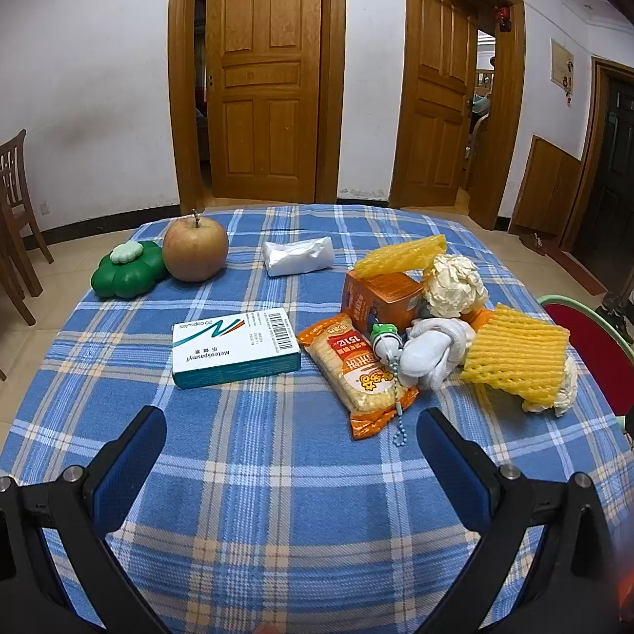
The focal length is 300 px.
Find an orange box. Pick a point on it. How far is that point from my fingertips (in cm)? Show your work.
Where the fingertips would meet: pixel (292, 401), depth: about 13.1 cm
Orange box: pixel (390, 298), depth: about 20.9 cm
Ahead = object depth - fingertip depth = 20.9 - 13.1 = 7.8 cm
Right of the fingertips: about 7.1 cm
Down from the fingertips: about -5.3 cm
Total distance = sqrt(ahead^2 + right^2 + down^2) = sqrt(7.8^2 + 7.1^2 + (-5.3)^2) = 11.8 cm
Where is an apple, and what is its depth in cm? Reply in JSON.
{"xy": [195, 247], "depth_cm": 26.3}
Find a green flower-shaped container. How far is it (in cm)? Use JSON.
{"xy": [127, 280], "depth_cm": 26.5}
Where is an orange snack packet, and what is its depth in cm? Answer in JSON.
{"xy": [339, 348], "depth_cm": 20.3}
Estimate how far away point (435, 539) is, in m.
0.12
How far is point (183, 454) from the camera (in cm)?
15.9
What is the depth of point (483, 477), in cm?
6.2
